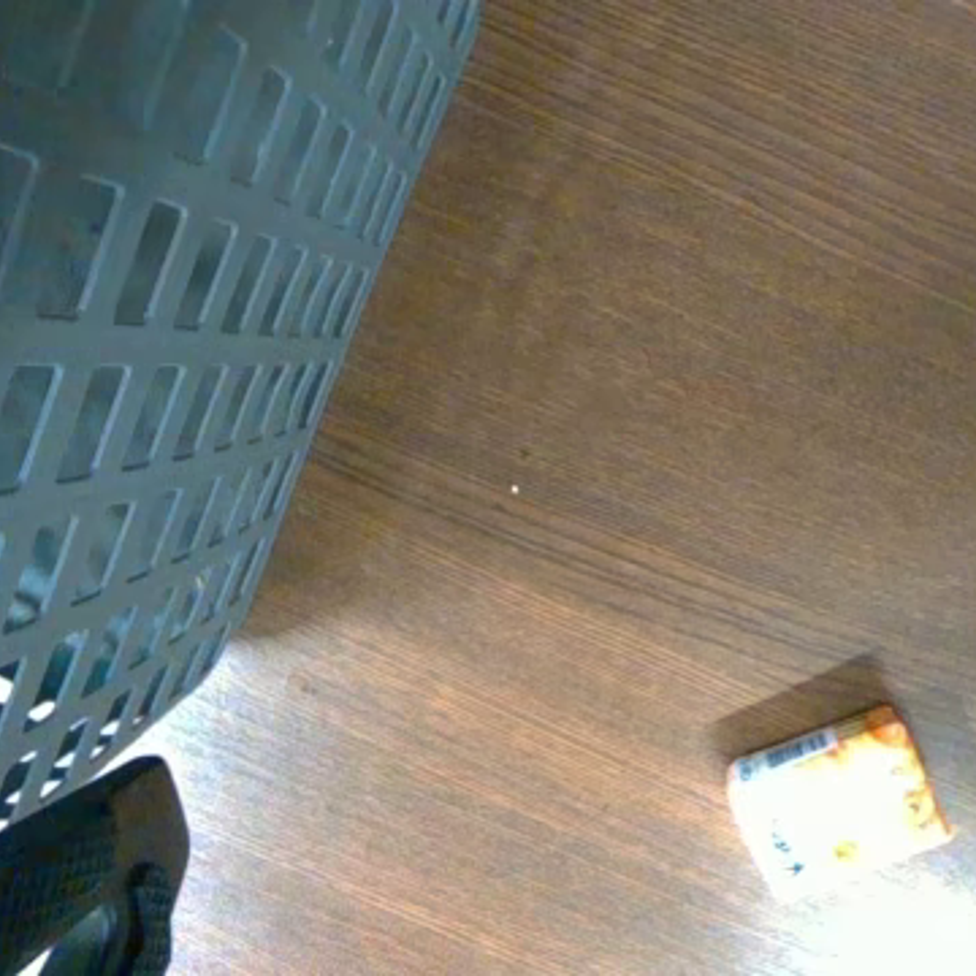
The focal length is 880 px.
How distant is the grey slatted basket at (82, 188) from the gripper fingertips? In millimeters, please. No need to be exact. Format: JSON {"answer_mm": 138}
